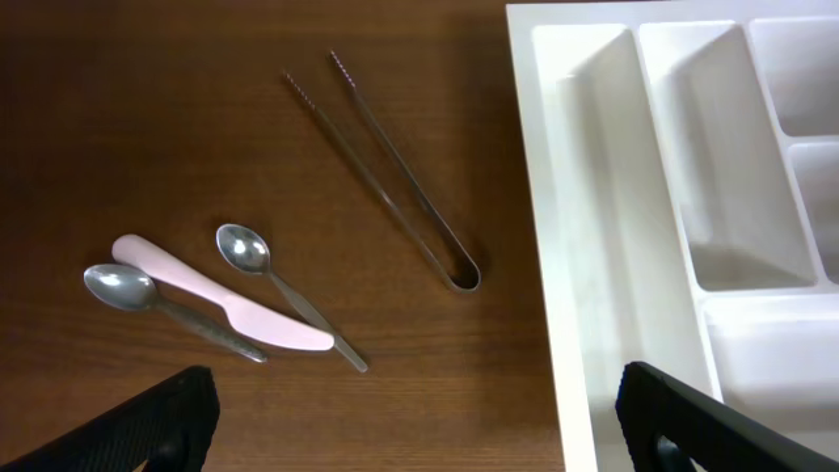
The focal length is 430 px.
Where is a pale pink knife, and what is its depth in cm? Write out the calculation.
Location: (260, 323)
Edge pixels: (113, 245), (315, 349)
Span in pixels = sqrt((315 - 113)^2 + (349 - 245)^2) = 227 px
Real span: about 16.6 cm
Distance from the camera = focal length * real span / span in pixels = 430 * 16.6 / 227 = 31.4 cm
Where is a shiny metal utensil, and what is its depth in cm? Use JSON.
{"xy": [464, 282], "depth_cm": 30.4}
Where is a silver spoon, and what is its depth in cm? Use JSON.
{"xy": [118, 282], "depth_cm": 28.3}
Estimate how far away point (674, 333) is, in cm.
26.8
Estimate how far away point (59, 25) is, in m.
0.358
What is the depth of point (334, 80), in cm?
34.7
